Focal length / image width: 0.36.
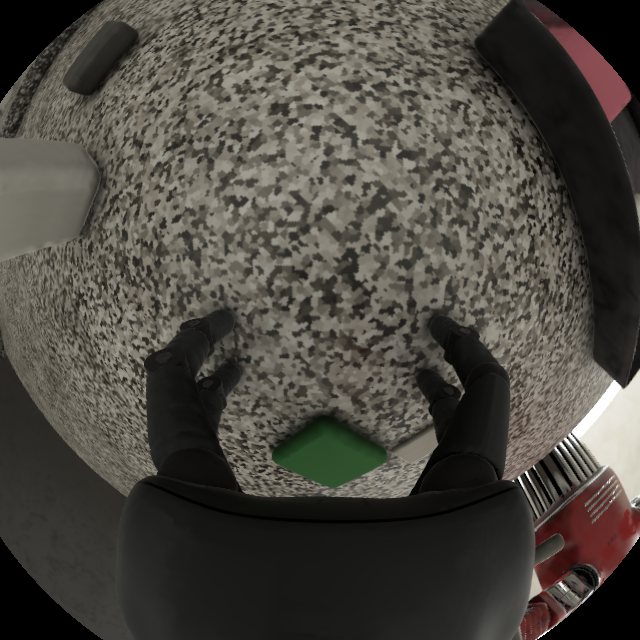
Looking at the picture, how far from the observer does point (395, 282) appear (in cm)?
12.2

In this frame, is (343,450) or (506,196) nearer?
(506,196)

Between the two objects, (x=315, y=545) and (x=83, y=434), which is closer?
(x=315, y=545)

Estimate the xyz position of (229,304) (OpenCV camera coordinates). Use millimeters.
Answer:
(-54, -9, 131)

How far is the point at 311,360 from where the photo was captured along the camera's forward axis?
0.468ft

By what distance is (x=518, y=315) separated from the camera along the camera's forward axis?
124mm

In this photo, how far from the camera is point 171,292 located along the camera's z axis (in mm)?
129

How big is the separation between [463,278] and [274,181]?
0.390 ft

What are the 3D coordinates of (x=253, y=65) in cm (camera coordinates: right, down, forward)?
(-3.9, -15.0, 7.3)

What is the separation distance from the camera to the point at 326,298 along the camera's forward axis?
12.7cm

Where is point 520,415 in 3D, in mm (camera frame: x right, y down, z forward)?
(206, 98, 163)

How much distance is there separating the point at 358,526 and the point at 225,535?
1.9 cm

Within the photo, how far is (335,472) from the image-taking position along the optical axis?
0.163 m

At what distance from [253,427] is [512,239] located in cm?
23.2

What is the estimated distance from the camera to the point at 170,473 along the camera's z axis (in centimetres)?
3.3

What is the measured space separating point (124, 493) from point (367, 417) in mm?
750

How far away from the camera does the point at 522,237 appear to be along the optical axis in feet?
0.342

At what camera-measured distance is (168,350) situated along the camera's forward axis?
0.254 ft

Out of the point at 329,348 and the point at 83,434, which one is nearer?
the point at 329,348

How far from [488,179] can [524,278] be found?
0.232ft

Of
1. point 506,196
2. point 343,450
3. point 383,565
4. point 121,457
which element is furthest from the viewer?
point 121,457

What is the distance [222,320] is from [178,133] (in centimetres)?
12.1

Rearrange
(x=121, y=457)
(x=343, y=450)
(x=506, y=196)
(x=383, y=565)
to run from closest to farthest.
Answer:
(x=383, y=565) < (x=506, y=196) < (x=343, y=450) < (x=121, y=457)
